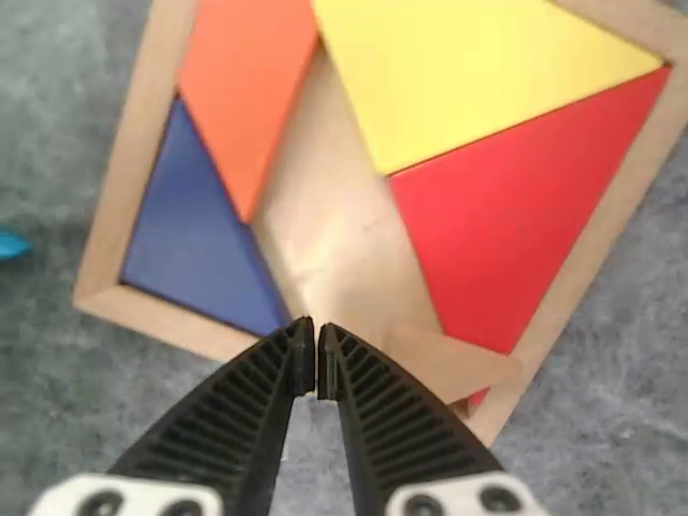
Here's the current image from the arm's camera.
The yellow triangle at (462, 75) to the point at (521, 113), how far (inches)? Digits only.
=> 0.7
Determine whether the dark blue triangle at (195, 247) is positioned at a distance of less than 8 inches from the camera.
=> Yes
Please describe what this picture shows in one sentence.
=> A black-fingered gripper is positioned over a wooden tray puzzle containing brightly coloured flat pieces, which rests on a mottled grey surface.
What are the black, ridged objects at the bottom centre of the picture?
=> Gripper fingers
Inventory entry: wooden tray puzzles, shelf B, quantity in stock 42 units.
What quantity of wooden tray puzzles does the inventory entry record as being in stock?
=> 42 units
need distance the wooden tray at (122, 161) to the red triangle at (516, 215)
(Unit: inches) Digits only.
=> 3.8
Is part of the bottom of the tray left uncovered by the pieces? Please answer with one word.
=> Yes
